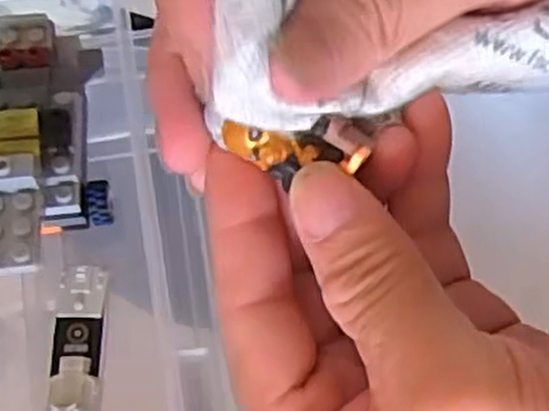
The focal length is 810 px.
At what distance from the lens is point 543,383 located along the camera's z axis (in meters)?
0.17

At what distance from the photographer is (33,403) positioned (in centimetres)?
38.8

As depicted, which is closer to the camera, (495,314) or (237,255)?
(237,255)

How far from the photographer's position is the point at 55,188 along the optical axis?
9.53 inches

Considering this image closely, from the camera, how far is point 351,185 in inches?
7.89

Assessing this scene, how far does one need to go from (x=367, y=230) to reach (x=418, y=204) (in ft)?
0.12

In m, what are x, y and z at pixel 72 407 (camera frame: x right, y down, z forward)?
(-0.056, 0.056, 0.224)

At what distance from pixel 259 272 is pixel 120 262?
235 millimetres

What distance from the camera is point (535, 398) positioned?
166 mm

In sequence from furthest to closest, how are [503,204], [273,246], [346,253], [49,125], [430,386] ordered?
1. [503,204]
2. [49,125]
3. [273,246]
4. [346,253]
5. [430,386]

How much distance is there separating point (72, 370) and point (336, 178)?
0.314 ft

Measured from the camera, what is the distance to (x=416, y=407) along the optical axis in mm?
167

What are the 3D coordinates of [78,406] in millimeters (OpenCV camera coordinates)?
(-55, 56, 227)

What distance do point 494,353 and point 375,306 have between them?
0.03m

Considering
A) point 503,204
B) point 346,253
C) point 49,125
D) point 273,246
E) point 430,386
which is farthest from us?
point 503,204

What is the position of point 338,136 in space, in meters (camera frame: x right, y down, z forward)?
(0.016, -0.017, 0.203)

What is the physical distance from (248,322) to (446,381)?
0.06 meters

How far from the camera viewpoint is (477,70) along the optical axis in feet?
0.68

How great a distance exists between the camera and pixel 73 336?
0.24 m

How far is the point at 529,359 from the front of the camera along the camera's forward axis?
0.574 ft

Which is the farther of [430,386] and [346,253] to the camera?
[346,253]

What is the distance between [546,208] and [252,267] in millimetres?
207

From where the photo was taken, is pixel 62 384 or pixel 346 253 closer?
pixel 346 253
